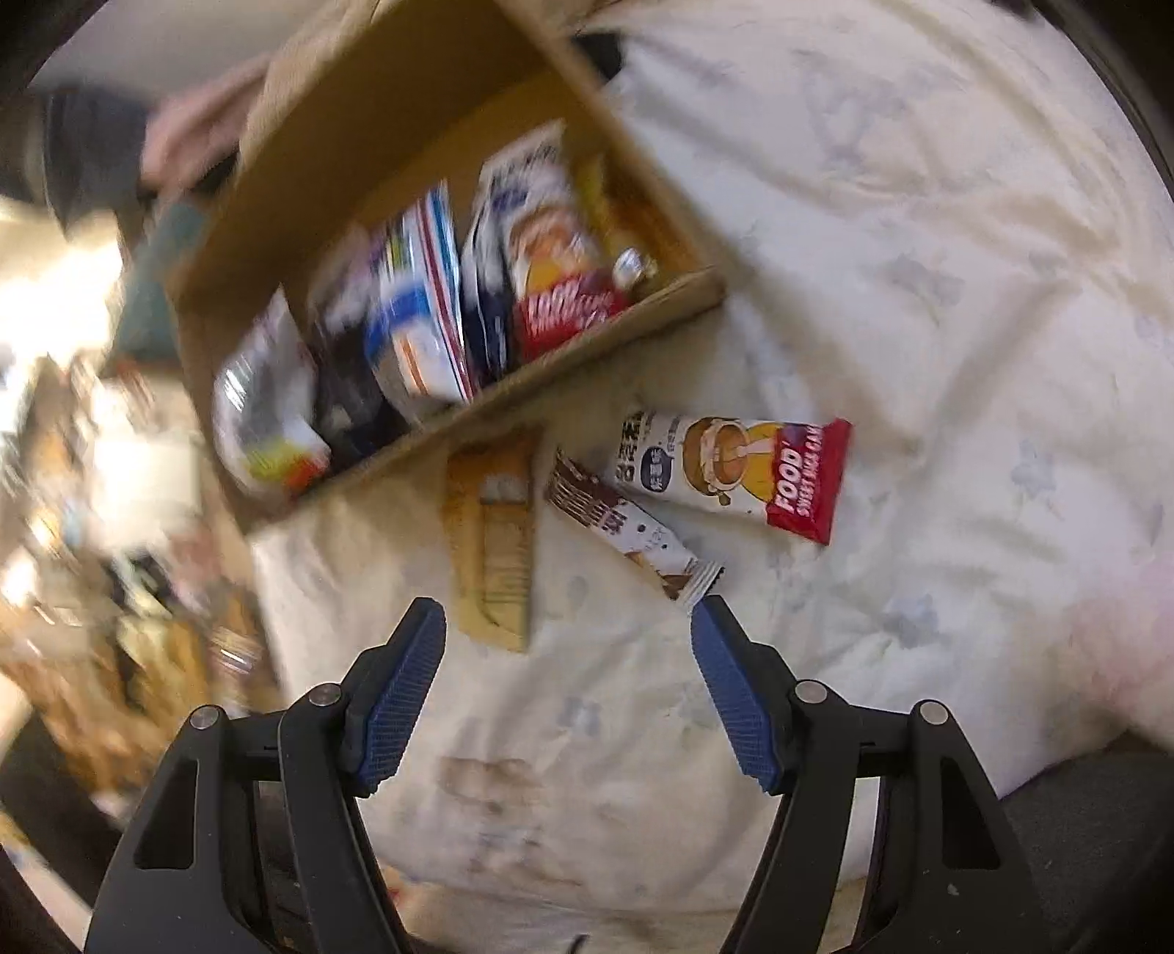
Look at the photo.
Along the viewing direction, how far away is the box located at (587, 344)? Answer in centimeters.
around 12.8 cm
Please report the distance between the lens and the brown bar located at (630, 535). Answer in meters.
around 0.174 m
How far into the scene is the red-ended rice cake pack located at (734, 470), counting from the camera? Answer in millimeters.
around 153 mm
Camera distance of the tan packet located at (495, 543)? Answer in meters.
around 0.217 m
